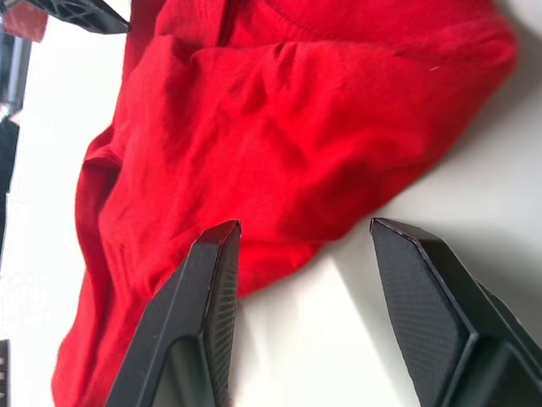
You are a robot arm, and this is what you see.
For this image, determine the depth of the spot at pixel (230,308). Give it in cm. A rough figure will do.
About 8 cm
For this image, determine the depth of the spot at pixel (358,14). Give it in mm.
About 95 mm
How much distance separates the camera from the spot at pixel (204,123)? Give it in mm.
About 145 mm
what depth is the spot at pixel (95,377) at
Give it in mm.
About 191 mm
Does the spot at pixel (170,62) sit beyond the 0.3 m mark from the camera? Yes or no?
No
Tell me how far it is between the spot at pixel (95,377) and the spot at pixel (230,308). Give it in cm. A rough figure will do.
About 16 cm
